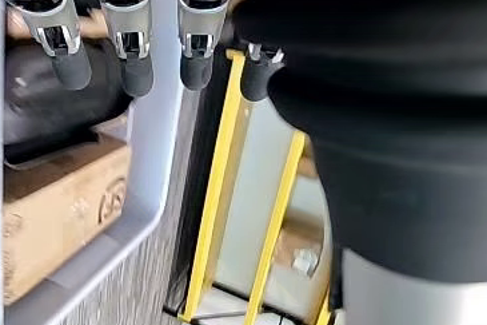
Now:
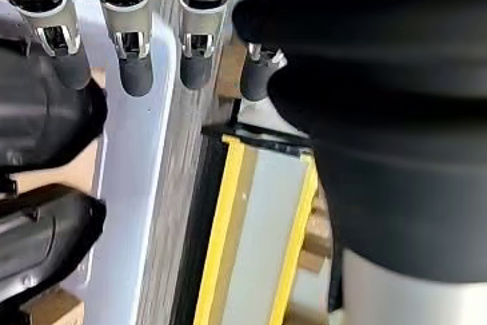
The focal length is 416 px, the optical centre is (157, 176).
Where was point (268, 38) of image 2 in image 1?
on the gripper
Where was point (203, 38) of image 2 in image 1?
on the gripper
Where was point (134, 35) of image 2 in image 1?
on the gripper
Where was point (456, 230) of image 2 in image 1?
on the gripper
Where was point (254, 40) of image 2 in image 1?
on the gripper
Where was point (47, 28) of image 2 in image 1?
on the gripper
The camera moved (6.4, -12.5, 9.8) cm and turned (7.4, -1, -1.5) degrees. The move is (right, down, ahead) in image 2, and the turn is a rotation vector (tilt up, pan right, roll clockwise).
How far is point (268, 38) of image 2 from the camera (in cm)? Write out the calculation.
Same point in image 1: it moves with the camera, so can't triangulate
Depth ~ 6.4 cm
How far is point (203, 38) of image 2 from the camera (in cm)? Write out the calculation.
Same point in image 1: it moves with the camera, so can't triangulate
Depth ~ 16.1 cm
